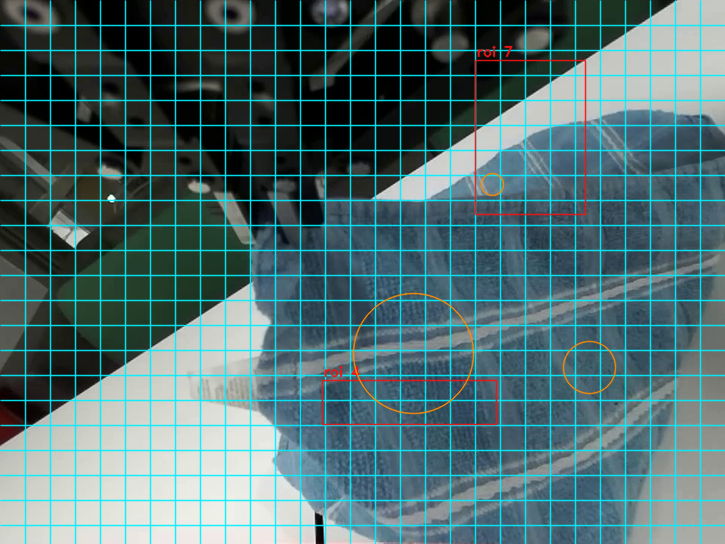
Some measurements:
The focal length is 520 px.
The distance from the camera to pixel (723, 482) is 24 cm.
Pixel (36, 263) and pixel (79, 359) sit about 123 cm from each other.
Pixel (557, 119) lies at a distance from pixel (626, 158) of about 12 cm.
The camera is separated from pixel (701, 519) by 24 cm.
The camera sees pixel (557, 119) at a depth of 52 cm.
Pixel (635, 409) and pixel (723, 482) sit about 5 cm from each other.
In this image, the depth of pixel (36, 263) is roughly 222 cm.
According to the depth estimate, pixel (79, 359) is 125 cm from the camera.
